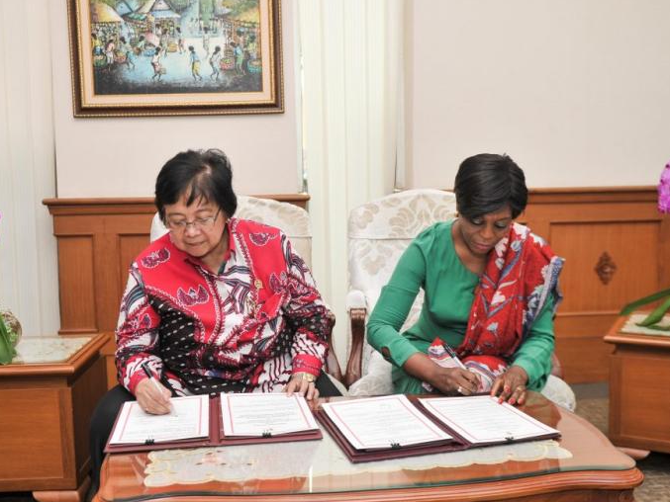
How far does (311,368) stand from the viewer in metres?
1.80

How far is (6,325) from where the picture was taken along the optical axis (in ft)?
7.23

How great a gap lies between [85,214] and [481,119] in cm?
212

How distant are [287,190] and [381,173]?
0.54 metres

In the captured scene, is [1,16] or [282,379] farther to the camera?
[1,16]

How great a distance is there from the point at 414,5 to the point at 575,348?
205 centimetres

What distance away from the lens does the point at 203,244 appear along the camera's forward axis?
67.0 inches

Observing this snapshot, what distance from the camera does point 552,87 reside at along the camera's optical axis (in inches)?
135

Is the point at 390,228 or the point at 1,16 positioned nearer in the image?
the point at 390,228

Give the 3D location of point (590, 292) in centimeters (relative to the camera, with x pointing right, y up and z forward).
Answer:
(141, -23, 354)

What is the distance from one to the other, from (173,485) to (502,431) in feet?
2.15

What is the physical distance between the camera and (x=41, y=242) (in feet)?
11.2

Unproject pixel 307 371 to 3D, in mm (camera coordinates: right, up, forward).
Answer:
(-77, -336, 1787)

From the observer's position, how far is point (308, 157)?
136 inches

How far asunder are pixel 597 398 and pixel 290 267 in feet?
7.35

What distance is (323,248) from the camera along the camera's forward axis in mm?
3523

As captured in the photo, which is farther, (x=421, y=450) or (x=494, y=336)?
(x=494, y=336)

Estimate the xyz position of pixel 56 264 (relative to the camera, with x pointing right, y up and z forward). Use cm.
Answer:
(-150, -7, 342)

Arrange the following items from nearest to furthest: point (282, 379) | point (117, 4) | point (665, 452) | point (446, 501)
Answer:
point (446, 501)
point (282, 379)
point (665, 452)
point (117, 4)

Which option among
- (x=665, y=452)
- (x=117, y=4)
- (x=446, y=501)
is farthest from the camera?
(x=117, y=4)

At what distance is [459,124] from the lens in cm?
340

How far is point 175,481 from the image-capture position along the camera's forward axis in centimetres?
112

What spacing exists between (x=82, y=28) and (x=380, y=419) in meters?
2.65
